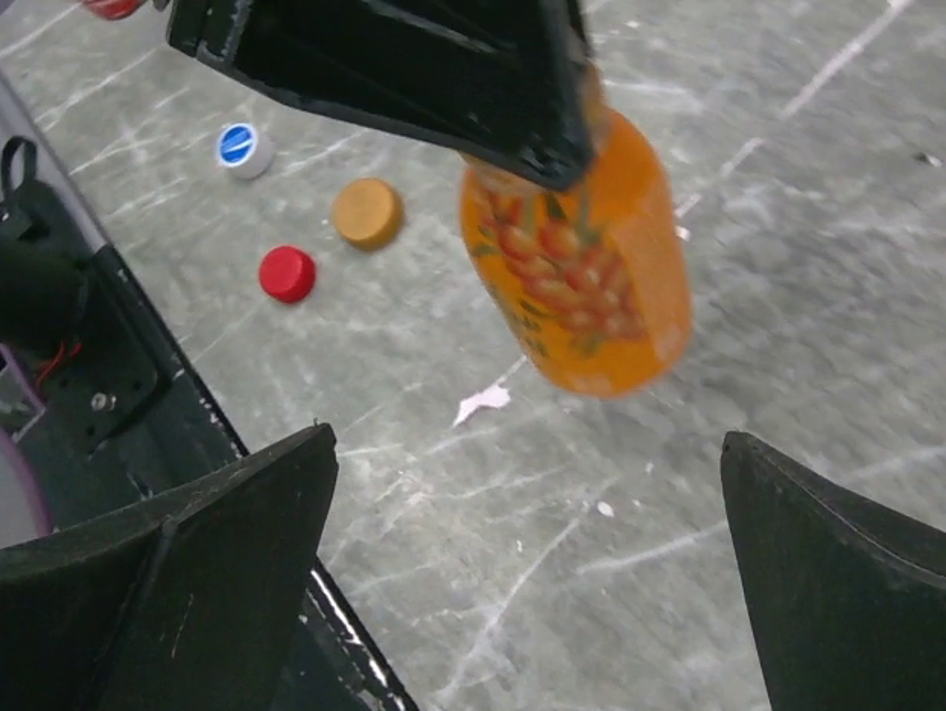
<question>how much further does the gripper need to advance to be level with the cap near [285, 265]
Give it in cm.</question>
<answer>20.5 cm</answer>
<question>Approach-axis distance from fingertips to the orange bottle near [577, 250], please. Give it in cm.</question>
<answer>5.2 cm</answer>
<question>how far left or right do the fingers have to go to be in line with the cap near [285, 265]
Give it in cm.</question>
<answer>Left 14.8 cm</answer>
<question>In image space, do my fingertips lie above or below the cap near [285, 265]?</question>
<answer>Below</answer>
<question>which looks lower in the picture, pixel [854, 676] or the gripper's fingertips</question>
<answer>Pixel [854, 676]</answer>
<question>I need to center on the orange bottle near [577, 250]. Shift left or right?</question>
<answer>Right</answer>
